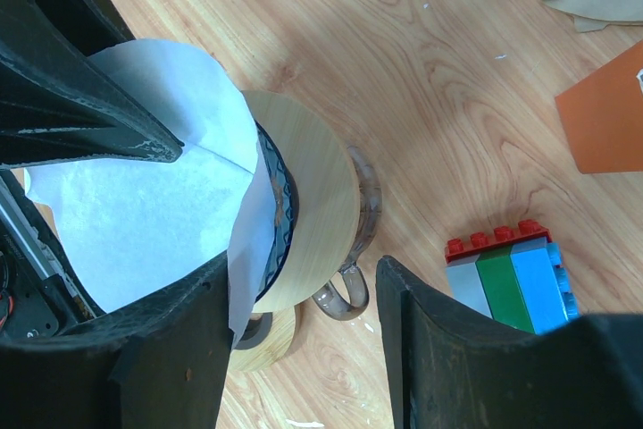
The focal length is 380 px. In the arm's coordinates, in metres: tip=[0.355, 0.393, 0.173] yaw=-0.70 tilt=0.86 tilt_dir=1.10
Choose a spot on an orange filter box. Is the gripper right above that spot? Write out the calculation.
Orange filter box: at (622, 136)
Going straight down, the gripper lands at: (336, 243)
Offset right in the picture ~ 0.132 m
Offset up in the picture ~ 0.051 m
Picture right, in the arm's axes = (cos(yaw), sin(yaw)) = (cos(-0.70), sin(-0.70)) = (0.765, -0.644)
Picture up, in the arm's axes = (-sin(yaw), cos(yaw)) = (0.644, 0.765)
Move = offset right * picture right + offset up * picture up = 0.132 * (0.765, -0.644) + 0.051 * (0.644, 0.765) = (0.134, -0.046) m
Goal = tip + move = (0.355, 0.393) + (0.134, -0.046) = (0.489, 0.347) m
Length of the move = sqrt(0.134**2 + (-0.046)**2) = 0.142 m
Lined up (within 0.02 m)? 0.142 >= 0.02, so no
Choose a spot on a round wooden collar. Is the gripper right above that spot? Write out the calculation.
Round wooden collar: at (312, 149)
Going straight down, the gripper lands at: (336, 243)
Offset right in the picture ~ -0.012 m
Offset up in the picture ~ 0.048 m
Picture right, in the arm's axes = (cos(yaw), sin(yaw)) = (cos(-0.70), sin(-0.70)) = (0.765, -0.644)
Picture up, in the arm's axes = (-sin(yaw), cos(yaw)) = (0.644, 0.765)
Move = offset right * picture right + offset up * picture up = -0.012 * (0.765, -0.644) + 0.048 * (0.644, 0.765) = (0.022, 0.044) m
Goal = tip + move = (0.355, 0.393) + (0.022, 0.044) = (0.377, 0.437) m
Length of the move = sqrt(0.022**2 + 0.044**2) = 0.049 m
Lined up (within 0.02 m)? 0.049 >= 0.02, so no
